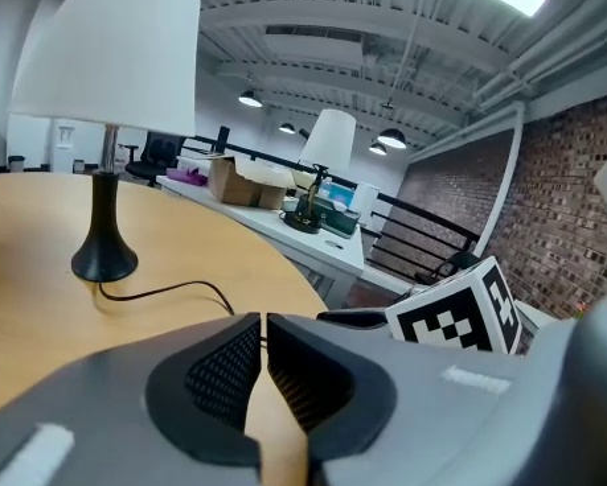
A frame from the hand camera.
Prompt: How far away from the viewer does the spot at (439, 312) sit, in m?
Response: 0.116 meters.

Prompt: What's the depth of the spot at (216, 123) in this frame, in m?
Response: 4.109 meters.

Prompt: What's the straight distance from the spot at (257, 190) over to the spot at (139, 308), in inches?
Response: 21.0 inches.

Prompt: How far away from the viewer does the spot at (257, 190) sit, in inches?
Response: 25.5 inches.

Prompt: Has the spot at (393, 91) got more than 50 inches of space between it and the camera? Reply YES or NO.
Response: YES.

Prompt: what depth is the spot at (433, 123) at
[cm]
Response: 356.1 centimeters.

